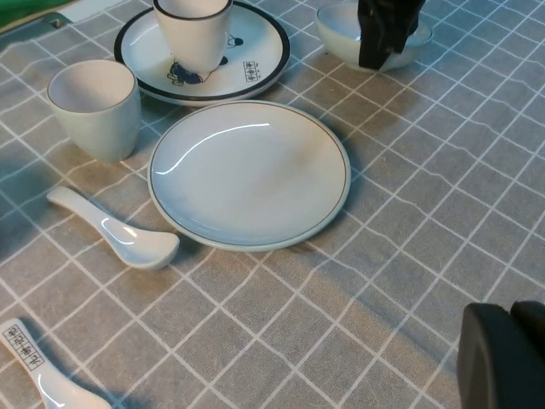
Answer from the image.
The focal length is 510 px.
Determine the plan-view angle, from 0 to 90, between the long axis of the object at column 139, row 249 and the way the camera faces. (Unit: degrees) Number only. 53
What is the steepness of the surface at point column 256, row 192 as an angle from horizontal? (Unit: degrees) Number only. 1
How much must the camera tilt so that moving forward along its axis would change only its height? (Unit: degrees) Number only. 38
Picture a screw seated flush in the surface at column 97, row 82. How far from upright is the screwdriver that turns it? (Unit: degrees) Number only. 53
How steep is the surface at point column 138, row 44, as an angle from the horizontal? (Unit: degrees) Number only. 22
